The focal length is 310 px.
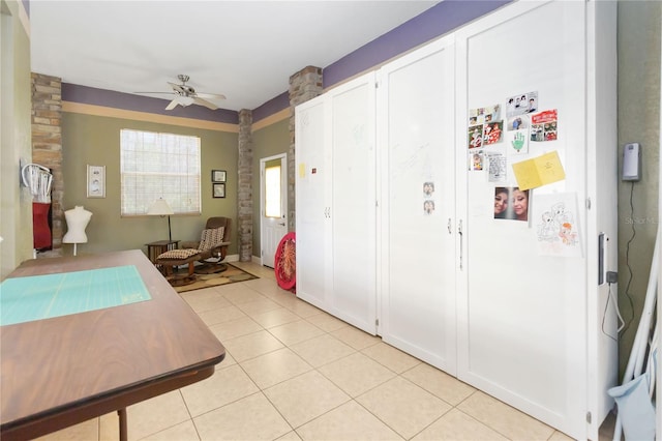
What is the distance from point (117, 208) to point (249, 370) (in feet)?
14.7

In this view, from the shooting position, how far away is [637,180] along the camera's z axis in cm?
179

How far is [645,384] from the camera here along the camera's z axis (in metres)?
1.60

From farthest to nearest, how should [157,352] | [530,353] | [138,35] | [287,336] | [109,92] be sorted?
1. [109,92]
2. [138,35]
3. [287,336]
4. [530,353]
5. [157,352]

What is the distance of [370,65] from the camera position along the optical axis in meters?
3.83

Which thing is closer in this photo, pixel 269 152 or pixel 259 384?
pixel 259 384

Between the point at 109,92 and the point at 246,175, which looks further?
the point at 246,175

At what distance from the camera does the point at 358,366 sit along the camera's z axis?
2486mm

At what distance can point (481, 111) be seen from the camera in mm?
2059

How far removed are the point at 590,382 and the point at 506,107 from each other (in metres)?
1.62

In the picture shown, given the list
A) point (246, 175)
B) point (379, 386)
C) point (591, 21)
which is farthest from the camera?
point (246, 175)

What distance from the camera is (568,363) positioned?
1727 millimetres

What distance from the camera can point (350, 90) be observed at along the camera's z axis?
315 centimetres

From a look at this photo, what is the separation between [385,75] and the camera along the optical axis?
9.05 ft

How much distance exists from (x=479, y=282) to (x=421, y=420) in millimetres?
948

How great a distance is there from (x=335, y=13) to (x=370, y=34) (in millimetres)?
583

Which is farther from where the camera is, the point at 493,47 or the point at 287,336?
the point at 287,336

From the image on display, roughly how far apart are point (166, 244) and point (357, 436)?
15.6 ft

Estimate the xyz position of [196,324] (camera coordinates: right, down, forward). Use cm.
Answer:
(-48, 37, 111)

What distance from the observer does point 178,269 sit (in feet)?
19.2

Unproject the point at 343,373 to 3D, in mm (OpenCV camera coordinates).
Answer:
(100, 1176, 2396)

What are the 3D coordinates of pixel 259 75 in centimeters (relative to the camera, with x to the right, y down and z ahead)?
(-110, -222, 475)

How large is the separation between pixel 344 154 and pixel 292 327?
189cm
